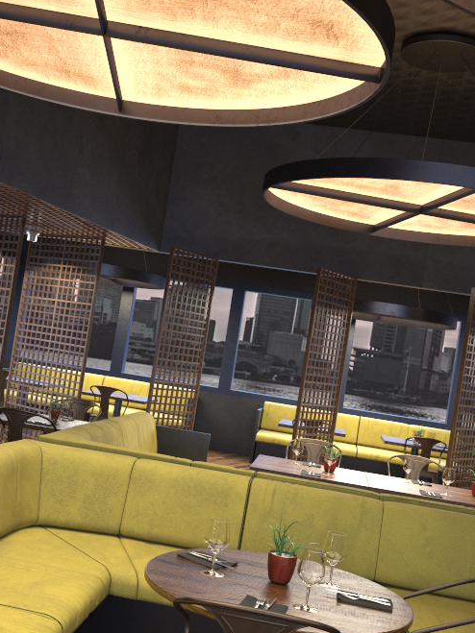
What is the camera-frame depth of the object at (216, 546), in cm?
323.5
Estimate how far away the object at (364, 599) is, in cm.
317.6
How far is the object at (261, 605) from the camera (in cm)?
288.6
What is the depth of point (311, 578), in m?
2.917
